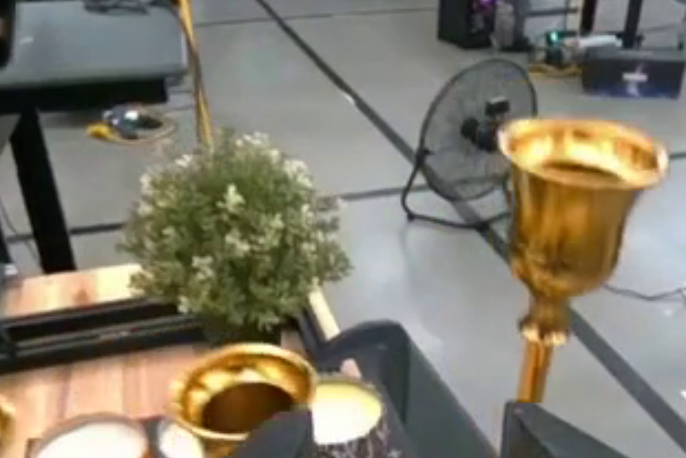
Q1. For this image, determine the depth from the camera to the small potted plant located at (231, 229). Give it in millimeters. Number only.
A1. 575

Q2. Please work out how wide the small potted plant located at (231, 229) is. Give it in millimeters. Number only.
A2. 164

